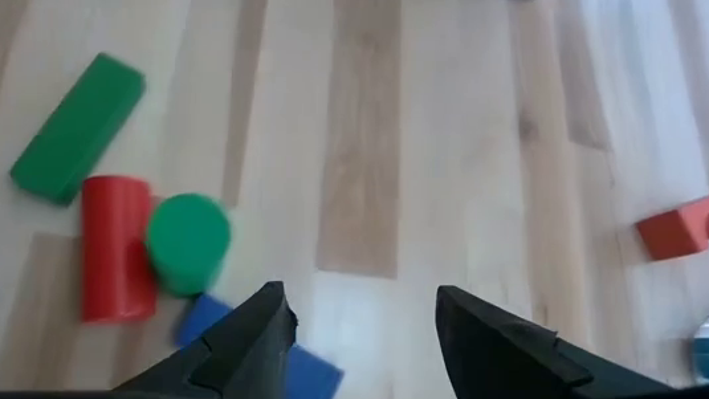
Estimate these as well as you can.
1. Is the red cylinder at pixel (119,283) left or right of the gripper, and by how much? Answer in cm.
9.3 left
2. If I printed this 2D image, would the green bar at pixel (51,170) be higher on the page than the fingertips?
Yes
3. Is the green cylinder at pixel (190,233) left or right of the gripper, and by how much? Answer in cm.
5.8 left
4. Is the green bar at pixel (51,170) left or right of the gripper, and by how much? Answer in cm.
13.1 left
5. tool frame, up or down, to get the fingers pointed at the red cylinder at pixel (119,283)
down
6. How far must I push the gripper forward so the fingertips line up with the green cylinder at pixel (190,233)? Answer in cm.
4.6
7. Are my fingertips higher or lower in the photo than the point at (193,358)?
Higher
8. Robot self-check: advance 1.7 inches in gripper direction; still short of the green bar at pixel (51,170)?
Yes
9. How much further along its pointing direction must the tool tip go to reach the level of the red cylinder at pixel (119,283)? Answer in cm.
5.7
